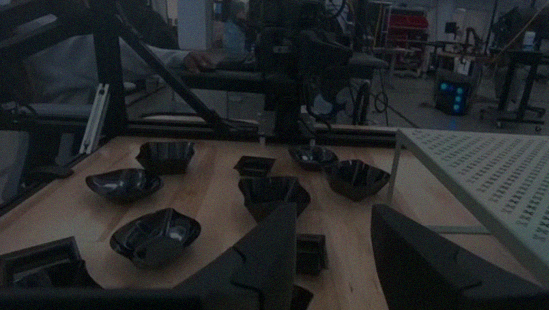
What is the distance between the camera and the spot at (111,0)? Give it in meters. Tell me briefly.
0.678m, roughly.
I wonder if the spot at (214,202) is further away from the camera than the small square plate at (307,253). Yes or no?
yes
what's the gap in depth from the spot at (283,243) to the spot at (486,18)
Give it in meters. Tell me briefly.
The gap is 4.248m.
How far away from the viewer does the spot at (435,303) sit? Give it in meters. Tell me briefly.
It's about 0.063m away.
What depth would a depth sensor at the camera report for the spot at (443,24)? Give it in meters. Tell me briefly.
It's 4.565m away.
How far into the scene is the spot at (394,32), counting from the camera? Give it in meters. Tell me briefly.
It's roughly 4.446m from the lens.
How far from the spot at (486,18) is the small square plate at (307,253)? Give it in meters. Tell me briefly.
I'd say 5.153m.
